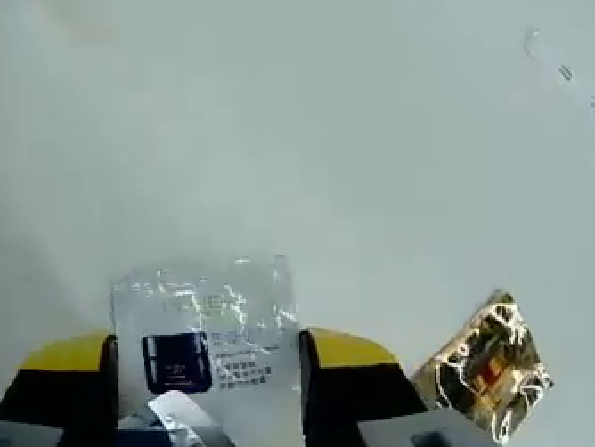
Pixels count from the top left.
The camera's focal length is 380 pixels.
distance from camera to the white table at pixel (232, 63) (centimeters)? ~17.2 cm
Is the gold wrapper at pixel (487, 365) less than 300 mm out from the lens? yes
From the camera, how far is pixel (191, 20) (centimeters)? ~17.9 cm
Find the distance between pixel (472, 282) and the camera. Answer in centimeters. ~15.8 cm
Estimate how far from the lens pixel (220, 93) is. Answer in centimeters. ~16.5 cm
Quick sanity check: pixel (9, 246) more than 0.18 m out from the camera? no
